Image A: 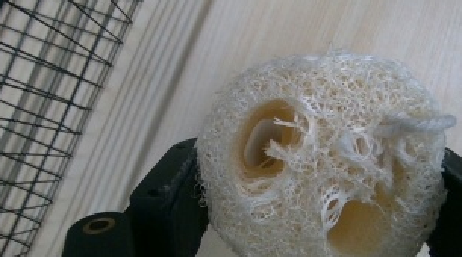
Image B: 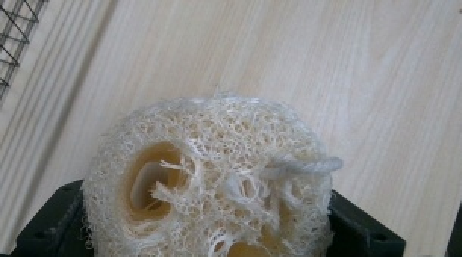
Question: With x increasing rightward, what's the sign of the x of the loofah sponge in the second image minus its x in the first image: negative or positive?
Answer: negative

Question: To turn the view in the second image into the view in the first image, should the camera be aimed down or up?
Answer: down

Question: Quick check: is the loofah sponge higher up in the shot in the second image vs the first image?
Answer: no

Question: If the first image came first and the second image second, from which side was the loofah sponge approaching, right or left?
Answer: right

